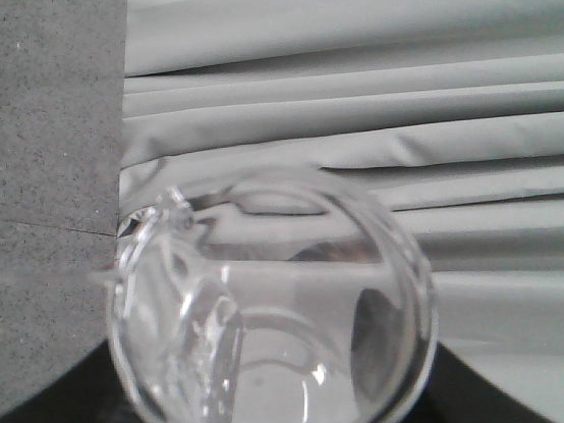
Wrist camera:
What's the depth of point column 89, row 67 in this frame? Roughly is fine. Don't use digits.
five hundred forty-seven millimetres
What's the depth of point column 473, row 325 in this frame? Roughly is fine. Don't use digits.
five hundred forty-eight millimetres
What's the depth of point column 323, row 221 in this frame? Roughly is fine. Don't use digits.
one hundred thirty-three millimetres
What's the depth of point column 494, row 305 in this frame? Roughly is fine. Don't use digits.
five hundred thirty millimetres
What's the depth of point column 211, row 107 in this frame? Roughly is fine. Don't use digits.
five hundred ninety-nine millimetres
What's the depth of point column 176, row 178 in this frame? Roughly is fine. Don't use digits.
five hundred ninety-nine millimetres
Guess how far point column 94, row 411 is from the lens. Roughly is fine. Don't use digits.
sixty-nine millimetres
Roughly how far is point column 323, row 221 from point column 176, row 178 in the actual scene? Roughly is fine. Don't use digits.
four hundred eighty-eight millimetres
